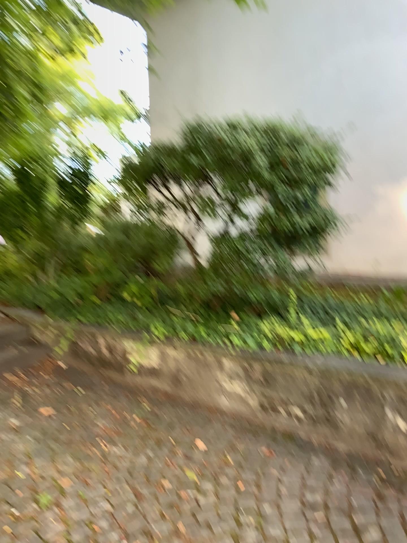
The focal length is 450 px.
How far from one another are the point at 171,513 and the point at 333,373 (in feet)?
3.54

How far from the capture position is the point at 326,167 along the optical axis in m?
2.89

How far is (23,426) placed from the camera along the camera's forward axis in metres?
2.88

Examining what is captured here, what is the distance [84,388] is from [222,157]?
2053 mm

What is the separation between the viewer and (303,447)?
2.50 metres

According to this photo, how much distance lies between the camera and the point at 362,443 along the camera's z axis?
2346 mm

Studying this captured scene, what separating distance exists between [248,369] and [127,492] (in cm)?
104

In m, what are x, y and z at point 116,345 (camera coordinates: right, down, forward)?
(-0.73, 0.68, 3.81)

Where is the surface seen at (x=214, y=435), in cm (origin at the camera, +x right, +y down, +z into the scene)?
(7, 102, 271)

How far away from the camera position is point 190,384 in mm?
3189

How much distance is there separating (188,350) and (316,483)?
1320 millimetres

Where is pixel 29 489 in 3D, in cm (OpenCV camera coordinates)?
(-84, 109, 219)

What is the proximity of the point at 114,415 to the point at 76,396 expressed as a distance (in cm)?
49

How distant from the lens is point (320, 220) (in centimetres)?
286

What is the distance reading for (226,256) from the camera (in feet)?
10.5

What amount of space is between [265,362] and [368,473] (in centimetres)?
82

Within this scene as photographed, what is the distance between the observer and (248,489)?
2148mm

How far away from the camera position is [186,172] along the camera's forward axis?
328cm
